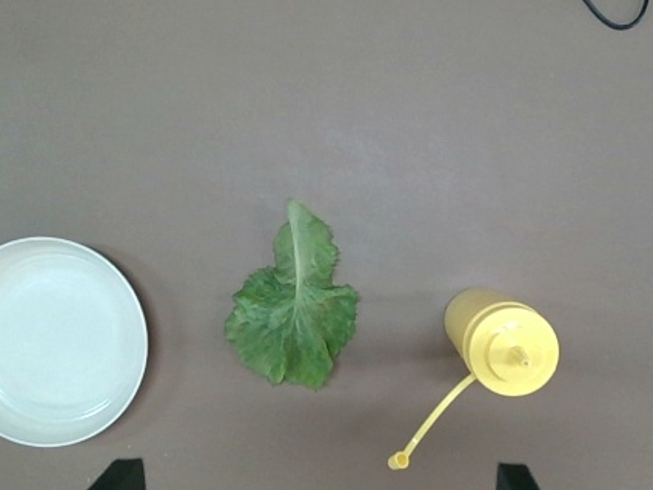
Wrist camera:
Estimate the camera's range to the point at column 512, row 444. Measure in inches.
21.8 inches.
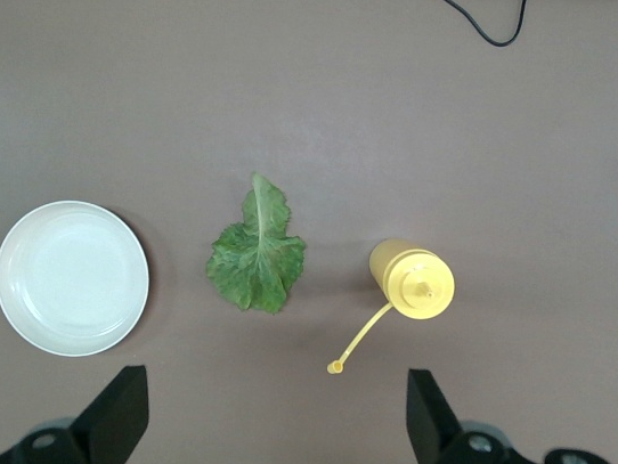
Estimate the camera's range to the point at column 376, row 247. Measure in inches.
22.0 inches.
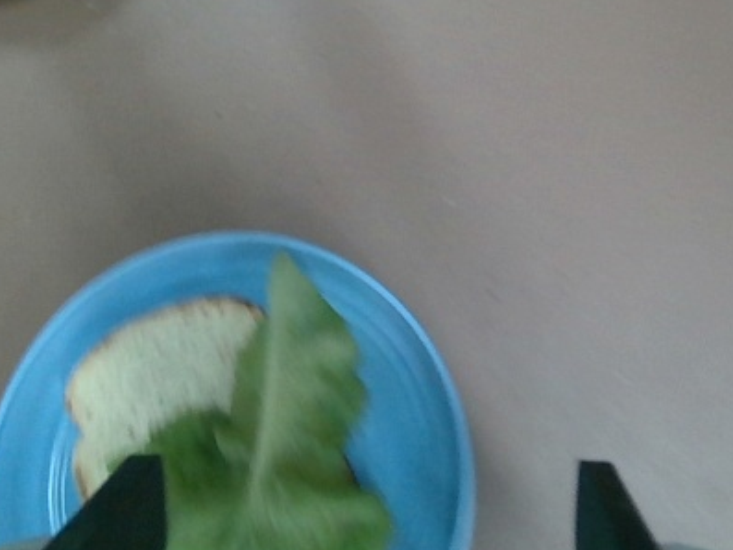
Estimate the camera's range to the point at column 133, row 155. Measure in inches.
13.8 inches.
